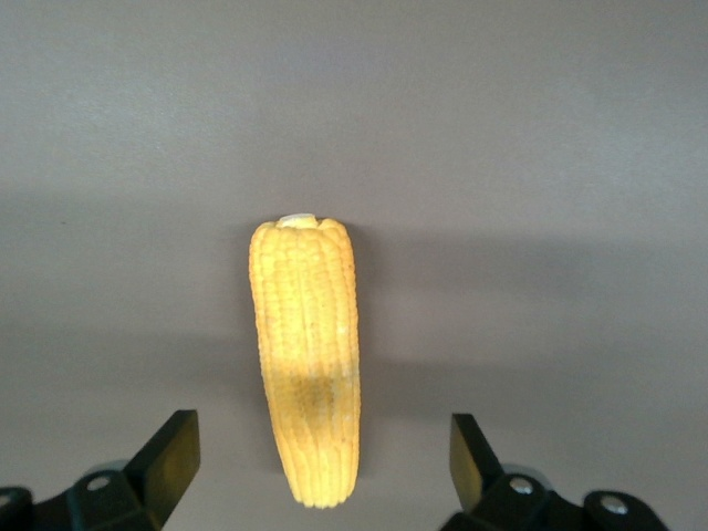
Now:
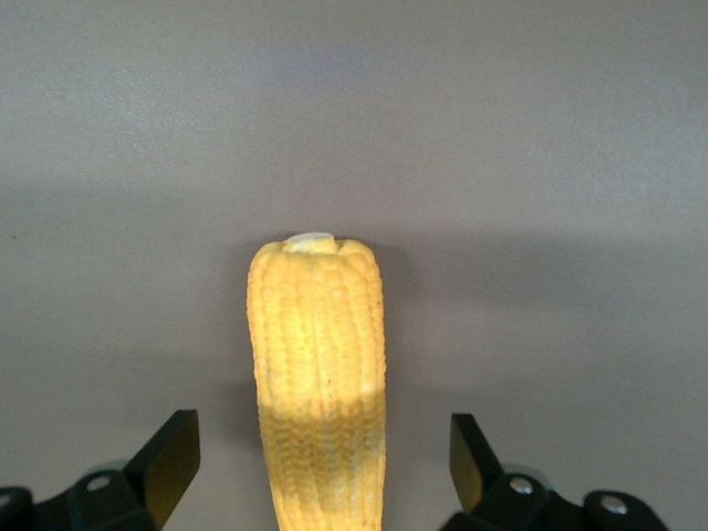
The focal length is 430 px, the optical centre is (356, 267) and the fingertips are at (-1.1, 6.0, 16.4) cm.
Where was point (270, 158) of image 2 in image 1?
[266, 156]
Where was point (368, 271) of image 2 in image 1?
[341, 241]
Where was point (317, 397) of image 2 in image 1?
[303, 336]
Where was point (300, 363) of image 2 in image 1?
[290, 310]
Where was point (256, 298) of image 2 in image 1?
[256, 262]
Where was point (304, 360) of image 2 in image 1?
[293, 307]
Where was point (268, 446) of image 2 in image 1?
[268, 380]
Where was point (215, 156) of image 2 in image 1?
[221, 155]
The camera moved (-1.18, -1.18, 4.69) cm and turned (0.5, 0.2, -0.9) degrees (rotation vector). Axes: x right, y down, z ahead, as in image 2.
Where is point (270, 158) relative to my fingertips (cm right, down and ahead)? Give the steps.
In image 1: (266, 156)
Lens distortion: small
Without the rotation = (266, 156) rotated by (-0.5, -0.2, 0.9) degrees = (266, 159)
Shift in x = 266 - 270 = -4 px, too small to triangulate
Estimated depth ~ 17.3 cm
Right of the camera = (x - centre x) * depth / focal length = (270 - 356) * 17.3 / 430 = -3.5 cm
Down from the camera = (y - centre y) * depth / focal length = (158 - 267) * 17.3 / 430 = -4.4 cm
From the fingertips = (right, down, depth) - fingertips = (-3.5, -4.4, 17.3) - (-1.1, 6.0, 16.4) = (-2.4, -10.4, 0.9) cm
Between the fingers? no
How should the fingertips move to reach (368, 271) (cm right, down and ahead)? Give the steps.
In image 1: (341, 241)
Lens distortion: small
Without the rotation = (341, 241) rotated by (-0.5, -0.2, 0.9) degrees = (340, 245)
Shift in x = 340 - 368 = -28 px
Pixels from centre = 340 - 356 = -16 px
Depth = (focal length * move right - pixels from centre * move ahead) / shift = (430 * (-1.18) - (-16) * 4.69) / (-28) = (-507.4 - (-75.04)) / (-28) = -432.36 / (-28) = 15.4 cm
Right of the camera = (x - centre x) * depth / focal length = (368 - 356) * 15.4 / 430 = 0.4 cm
Down from the camera = (y - centre y) * depth / focal length = (271 - 267) * 15.4 / 430 = 0.1 cm
From the fingertips = (right, down, depth) - fingertips = (0.4, 0.1, 15.4) - (-1.1, 6.0, 16.4) = (1.5, -5.9, -1.0) cm
Between the fingers? no
